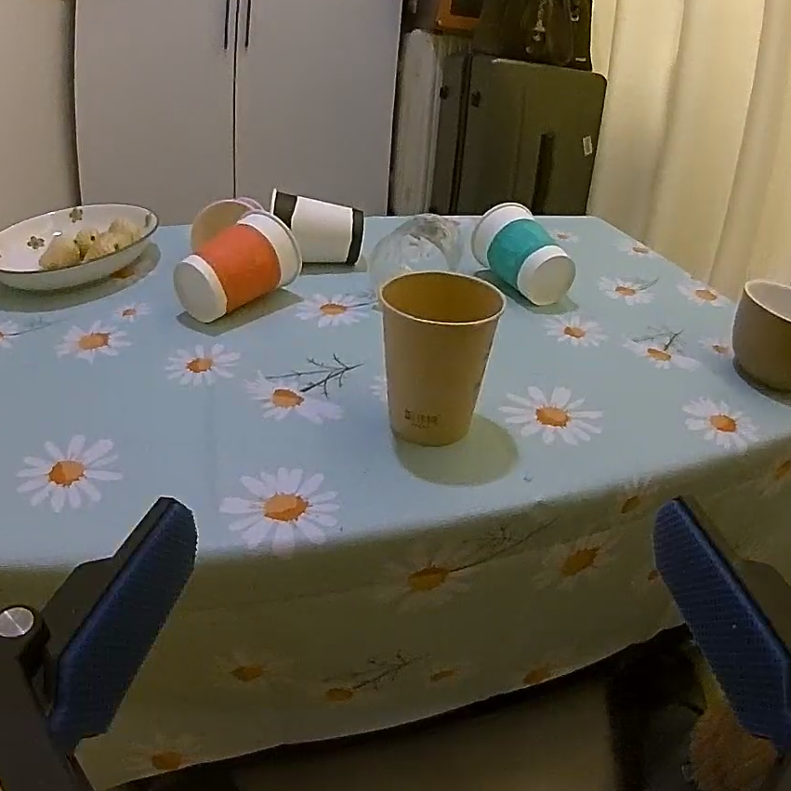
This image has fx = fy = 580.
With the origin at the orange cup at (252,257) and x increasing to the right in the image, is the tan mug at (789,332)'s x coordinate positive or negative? positive
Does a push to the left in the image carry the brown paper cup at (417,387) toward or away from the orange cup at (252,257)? toward
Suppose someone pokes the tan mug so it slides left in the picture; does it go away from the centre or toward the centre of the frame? toward the centre
